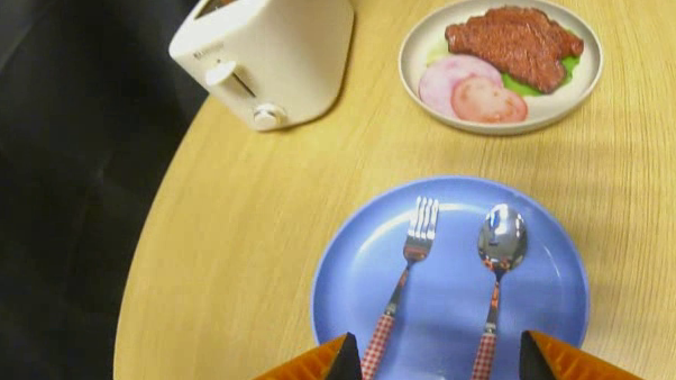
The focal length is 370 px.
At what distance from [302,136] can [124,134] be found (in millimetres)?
516

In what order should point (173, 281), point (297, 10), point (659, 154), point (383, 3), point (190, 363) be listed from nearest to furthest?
point (659, 154) → point (297, 10) → point (190, 363) → point (173, 281) → point (383, 3)

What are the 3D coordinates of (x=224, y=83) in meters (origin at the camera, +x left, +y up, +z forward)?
(0.109, 0.108, 0.315)

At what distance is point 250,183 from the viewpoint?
39.6 cm

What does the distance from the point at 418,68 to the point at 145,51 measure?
0.62m

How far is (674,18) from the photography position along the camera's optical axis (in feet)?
0.83

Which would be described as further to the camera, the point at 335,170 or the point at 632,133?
the point at 335,170

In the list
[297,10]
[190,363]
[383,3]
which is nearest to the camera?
[297,10]

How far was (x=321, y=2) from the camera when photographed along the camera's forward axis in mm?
344

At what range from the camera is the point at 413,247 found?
27.8cm

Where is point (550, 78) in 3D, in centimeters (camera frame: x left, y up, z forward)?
(-18.6, 12.0, 27.8)

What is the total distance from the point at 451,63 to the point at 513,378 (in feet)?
1.08

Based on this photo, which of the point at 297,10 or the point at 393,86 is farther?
the point at 393,86

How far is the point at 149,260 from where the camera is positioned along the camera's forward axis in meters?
0.43

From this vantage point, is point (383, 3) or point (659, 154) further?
point (383, 3)

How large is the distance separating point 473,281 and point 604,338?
0.370 ft

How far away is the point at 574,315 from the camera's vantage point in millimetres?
193

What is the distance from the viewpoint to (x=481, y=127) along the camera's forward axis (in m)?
0.29

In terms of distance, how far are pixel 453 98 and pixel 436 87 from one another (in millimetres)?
25

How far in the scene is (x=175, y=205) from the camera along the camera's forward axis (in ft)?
1.46

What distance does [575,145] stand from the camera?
0.26 m

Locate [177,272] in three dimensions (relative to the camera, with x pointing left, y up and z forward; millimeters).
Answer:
(196, -108, 401)

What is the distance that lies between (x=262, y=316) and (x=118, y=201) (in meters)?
0.55
